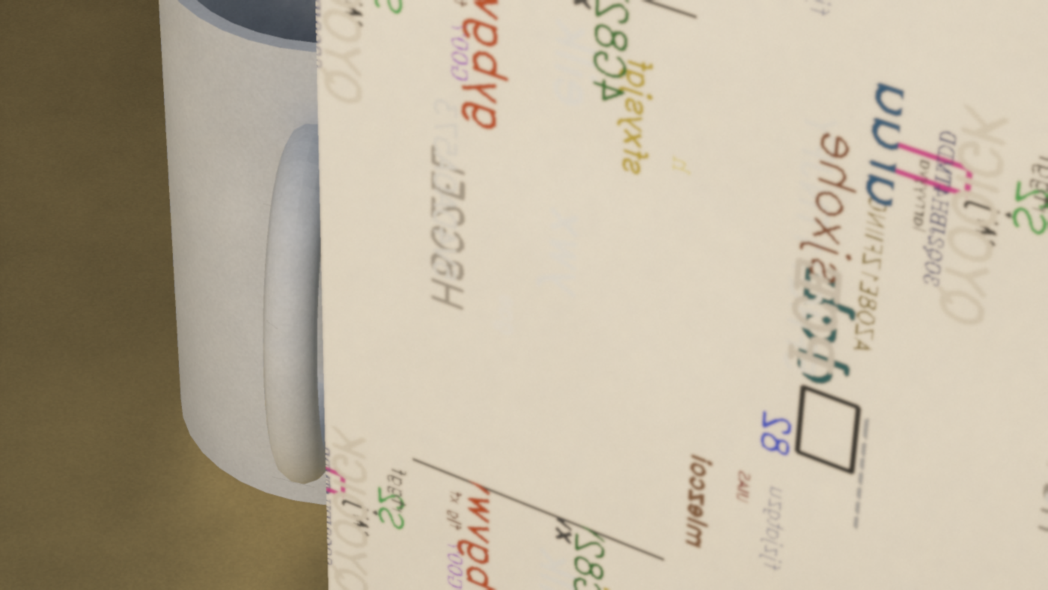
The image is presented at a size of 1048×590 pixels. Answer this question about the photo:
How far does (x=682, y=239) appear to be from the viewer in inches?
16.17

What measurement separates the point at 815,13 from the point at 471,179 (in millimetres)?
59

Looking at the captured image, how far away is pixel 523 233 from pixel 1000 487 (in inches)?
2.59

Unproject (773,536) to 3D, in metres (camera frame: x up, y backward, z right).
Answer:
(-0.030, -0.430, 0.031)

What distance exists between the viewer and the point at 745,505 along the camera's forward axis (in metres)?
0.430

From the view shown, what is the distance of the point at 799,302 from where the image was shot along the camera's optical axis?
0.407 meters

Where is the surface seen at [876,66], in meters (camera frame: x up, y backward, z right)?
(0.025, -0.382, 0.039)

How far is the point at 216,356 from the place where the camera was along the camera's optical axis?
27.41 inches

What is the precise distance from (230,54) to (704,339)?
24.5 centimetres

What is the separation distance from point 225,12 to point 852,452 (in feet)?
1.019

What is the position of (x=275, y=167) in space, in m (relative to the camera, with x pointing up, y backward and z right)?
(0.024, -0.656, -0.047)

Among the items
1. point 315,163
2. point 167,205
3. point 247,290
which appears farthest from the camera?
point 167,205

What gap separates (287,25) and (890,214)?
33.6cm

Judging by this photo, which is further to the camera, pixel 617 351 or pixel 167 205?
pixel 167 205

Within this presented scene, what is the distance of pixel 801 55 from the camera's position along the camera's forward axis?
1.267 ft

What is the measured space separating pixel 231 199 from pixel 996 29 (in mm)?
315

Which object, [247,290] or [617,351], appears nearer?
[617,351]

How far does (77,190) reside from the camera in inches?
31.06

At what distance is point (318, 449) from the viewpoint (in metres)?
0.657

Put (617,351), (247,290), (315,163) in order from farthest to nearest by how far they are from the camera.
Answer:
(247,290) → (315,163) → (617,351)

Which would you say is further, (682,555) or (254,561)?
(254,561)

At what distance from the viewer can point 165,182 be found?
0.792 m

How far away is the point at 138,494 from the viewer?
2.324ft
